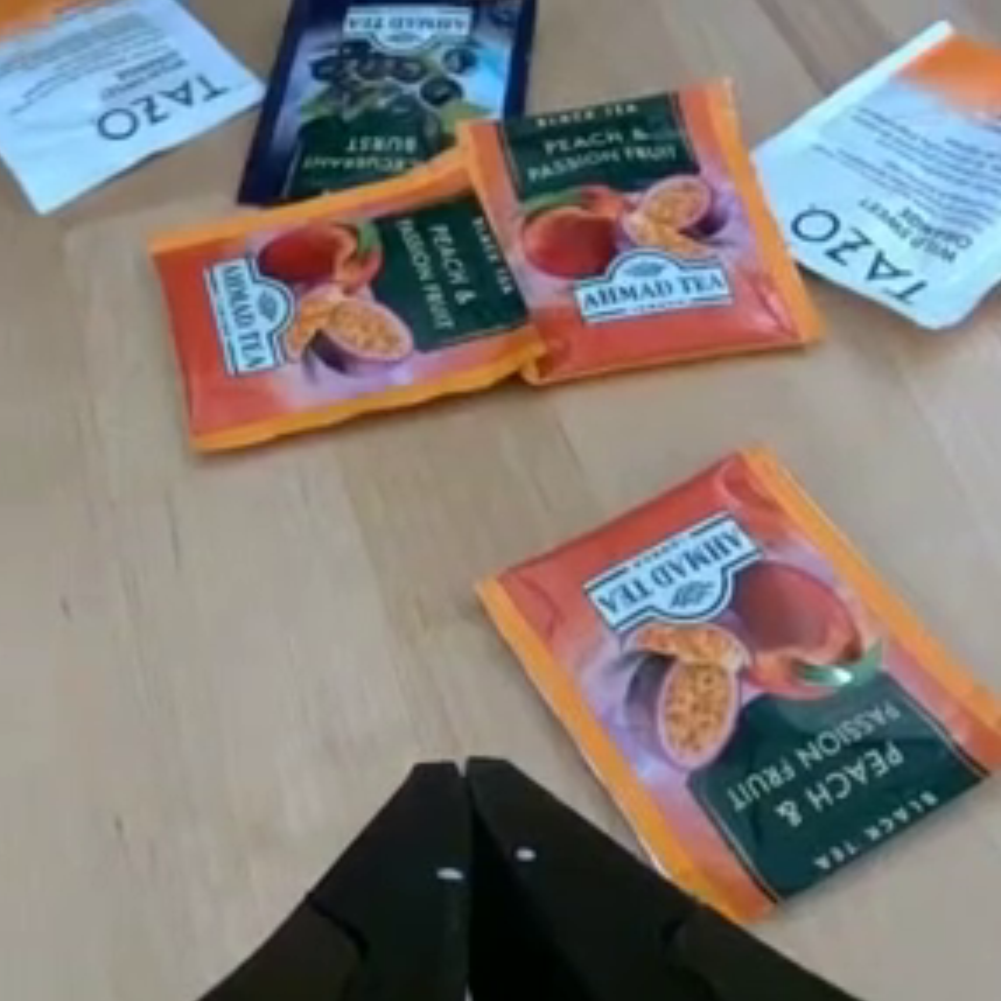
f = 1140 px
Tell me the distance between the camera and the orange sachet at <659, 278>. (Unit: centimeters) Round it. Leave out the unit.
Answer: 24
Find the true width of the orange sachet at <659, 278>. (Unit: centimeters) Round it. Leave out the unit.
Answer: 6
